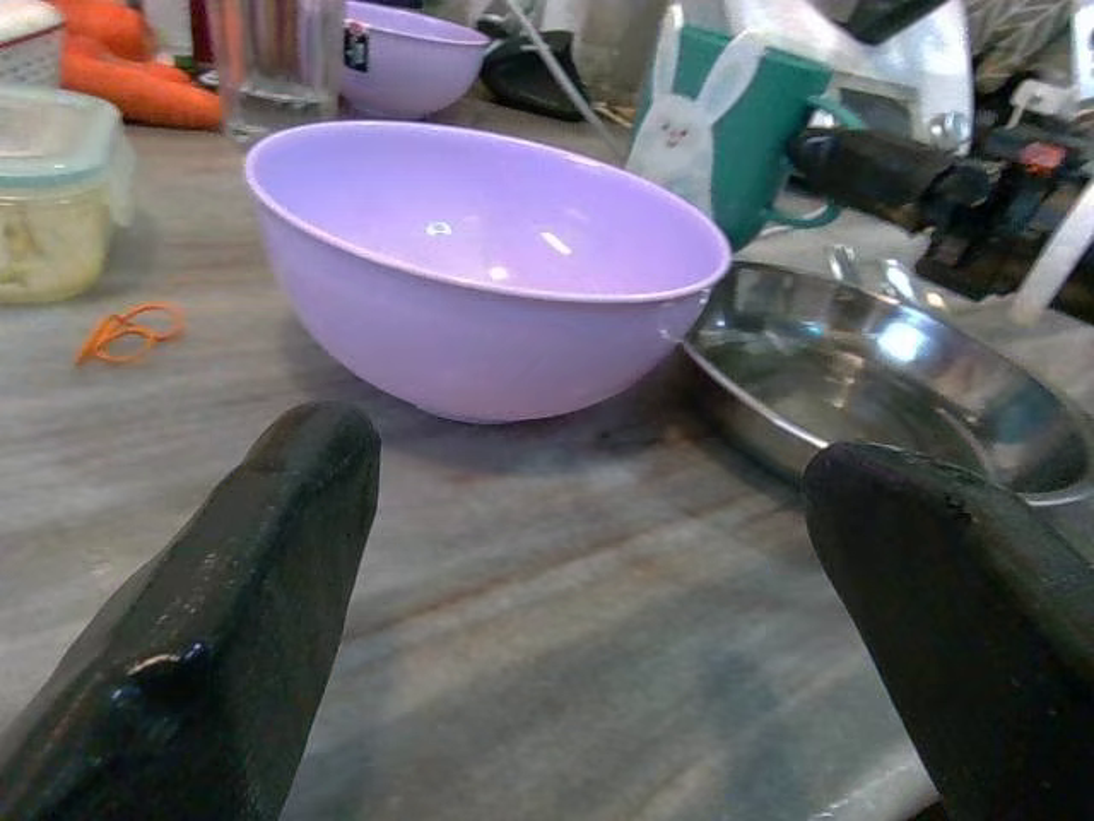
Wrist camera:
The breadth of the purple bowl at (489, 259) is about 5 in.
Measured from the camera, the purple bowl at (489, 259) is 10 in away.
